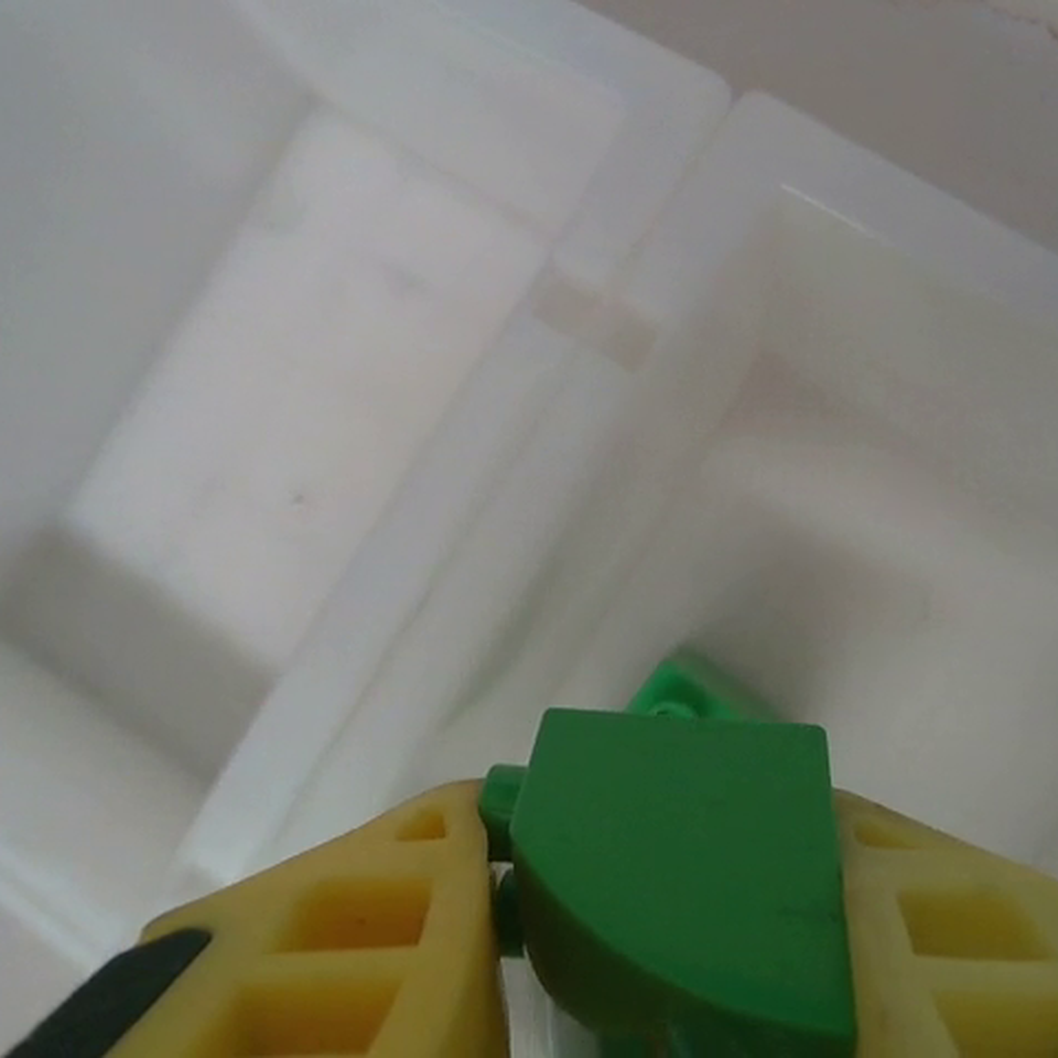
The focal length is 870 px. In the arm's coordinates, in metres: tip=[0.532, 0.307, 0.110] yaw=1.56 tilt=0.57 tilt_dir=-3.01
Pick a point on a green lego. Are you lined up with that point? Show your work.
Green lego: pixel (688, 882)
Going straight down, the gripper lands at: (663, 838)
Offset right in the picture: about 0.004 m
Offset up in the picture: about 0.003 m
Picture right, in the arm's axes = (cos(yaw), sin(yaw)) = (cos(1.56), sin(1.56)) = (0.011, 1.000)
Picture up, in the arm's axes = (-sin(yaw), cos(yaw)) = (-1.000, 0.011)
Move = offset right * picture right + offset up * picture up = 0.004 * (0.011, 1.000) + 0.003 * (-1.000, 0.011) = (-0.003, 0.004) m
Target = tip + move = (0.532, 0.307) + (-0.003, 0.004) = (0.529, 0.311) m
Length of the move = sqrt((-0.003)^2 + 0.004^2) = 0.005 m
Lined up (within 0.02 m)? 0.005 < 0.02, so yes
